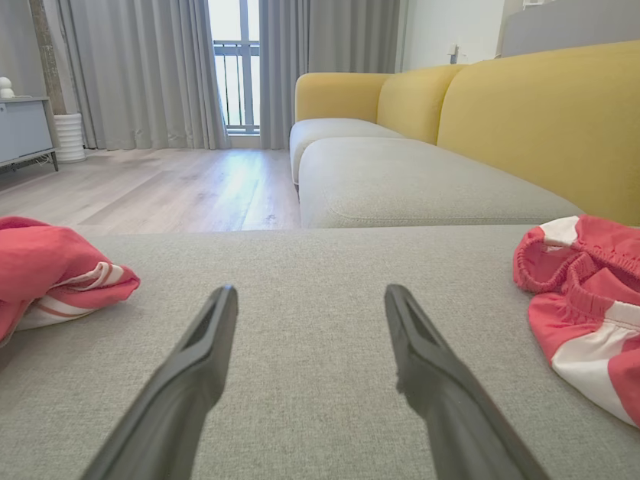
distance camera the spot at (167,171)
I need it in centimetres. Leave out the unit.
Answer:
269.0
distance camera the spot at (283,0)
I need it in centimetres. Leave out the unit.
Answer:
338.8
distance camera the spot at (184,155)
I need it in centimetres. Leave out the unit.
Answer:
331.6
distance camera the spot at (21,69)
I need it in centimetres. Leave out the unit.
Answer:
276.6
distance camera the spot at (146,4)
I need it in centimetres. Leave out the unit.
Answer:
330.1
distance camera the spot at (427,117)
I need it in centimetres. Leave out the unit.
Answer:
181.3
